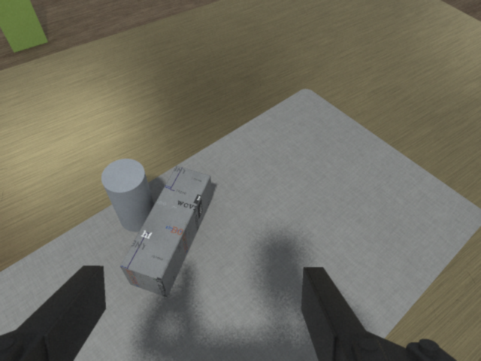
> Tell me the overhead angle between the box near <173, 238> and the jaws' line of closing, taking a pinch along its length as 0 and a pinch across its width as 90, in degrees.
Roughly 71°.
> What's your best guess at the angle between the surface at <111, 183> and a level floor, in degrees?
Roughly 0°.
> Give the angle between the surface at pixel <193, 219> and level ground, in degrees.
Roughly 88°.
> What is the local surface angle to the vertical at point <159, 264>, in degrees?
Roughly 90°.
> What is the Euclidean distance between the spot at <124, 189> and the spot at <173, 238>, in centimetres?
Roughly 5.3 cm.
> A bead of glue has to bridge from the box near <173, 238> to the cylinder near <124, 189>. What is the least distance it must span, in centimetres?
Roughly 0.8 cm.
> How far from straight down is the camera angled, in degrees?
Roughly 36°.
